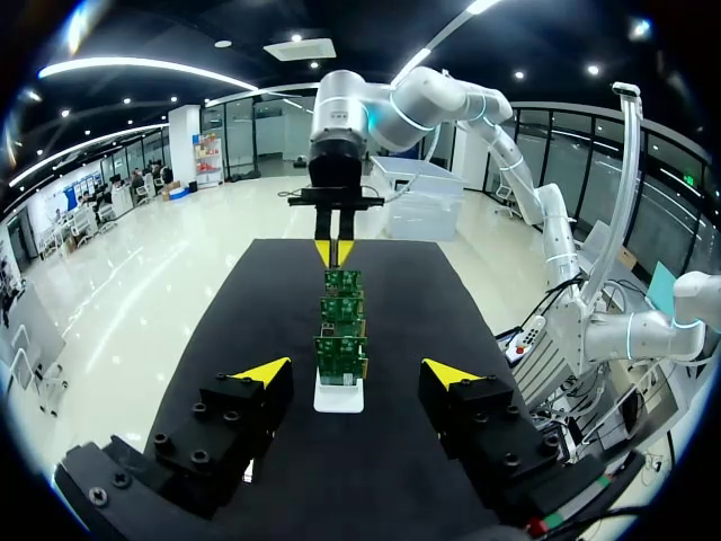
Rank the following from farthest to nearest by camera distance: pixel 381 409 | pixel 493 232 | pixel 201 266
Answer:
pixel 493 232
pixel 201 266
pixel 381 409

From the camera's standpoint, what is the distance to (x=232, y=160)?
15.782 feet

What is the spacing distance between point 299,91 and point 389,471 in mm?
6246

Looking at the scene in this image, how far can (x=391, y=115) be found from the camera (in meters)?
0.338

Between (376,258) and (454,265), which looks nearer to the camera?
(376,258)

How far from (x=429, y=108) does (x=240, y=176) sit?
5.953 m

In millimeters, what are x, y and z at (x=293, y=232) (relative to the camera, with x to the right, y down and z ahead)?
(-819, -491, 2687)

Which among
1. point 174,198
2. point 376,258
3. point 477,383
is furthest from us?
point 174,198

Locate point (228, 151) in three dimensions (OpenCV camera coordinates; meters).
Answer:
(-3.385, -3.082, 4.672)

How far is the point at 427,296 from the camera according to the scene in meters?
0.601

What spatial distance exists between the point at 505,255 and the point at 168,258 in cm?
412.4

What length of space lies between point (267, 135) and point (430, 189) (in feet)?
14.716

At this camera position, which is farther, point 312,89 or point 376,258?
point 312,89

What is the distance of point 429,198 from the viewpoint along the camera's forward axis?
7.889 feet

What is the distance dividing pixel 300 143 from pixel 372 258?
5347 millimetres

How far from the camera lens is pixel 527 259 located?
2563 mm

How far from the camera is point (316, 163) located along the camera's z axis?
0.265 meters

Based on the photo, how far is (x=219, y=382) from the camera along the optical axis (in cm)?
7.0

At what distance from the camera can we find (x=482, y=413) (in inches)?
2.52

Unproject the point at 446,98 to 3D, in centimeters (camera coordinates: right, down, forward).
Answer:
(13.5, -28.5, 28.9)

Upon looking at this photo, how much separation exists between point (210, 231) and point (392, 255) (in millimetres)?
2930

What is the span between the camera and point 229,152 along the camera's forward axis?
469.0cm

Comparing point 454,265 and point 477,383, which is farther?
point 454,265
